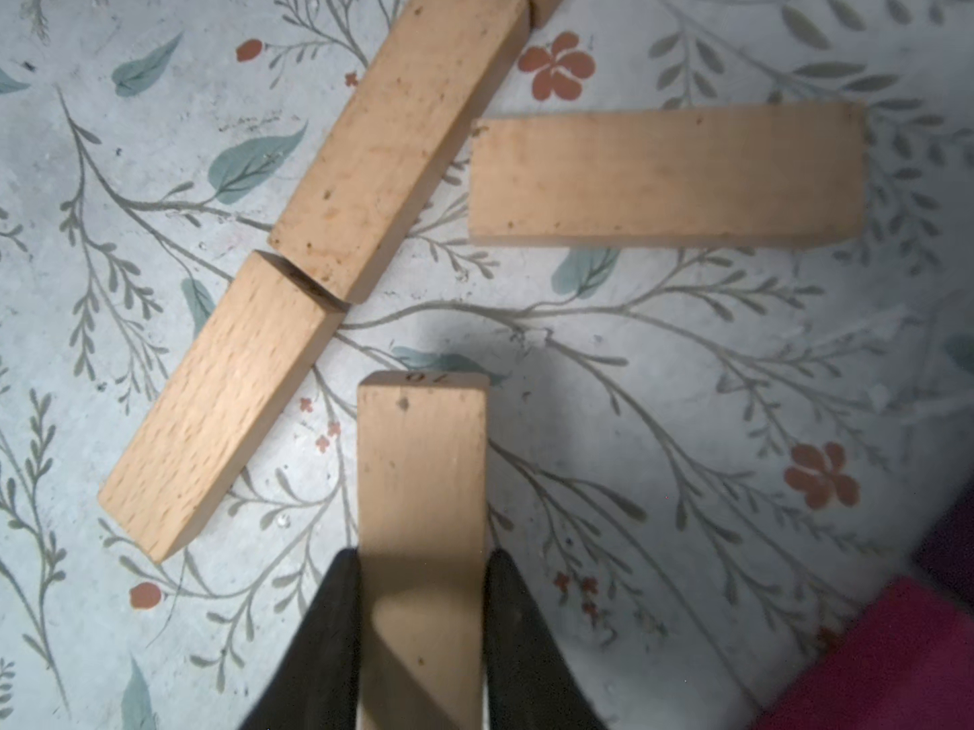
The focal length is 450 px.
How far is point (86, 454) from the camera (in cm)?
13.5
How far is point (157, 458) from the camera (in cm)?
11.4
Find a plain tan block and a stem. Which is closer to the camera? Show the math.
Plain tan block: pixel (422, 462), depth ~ 8.3 cm
Stem: pixel (433, 312), depth ~ 11.5 cm
Comparison: 8.3 < 11.5
Closer to the camera: plain tan block
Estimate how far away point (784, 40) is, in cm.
10.1
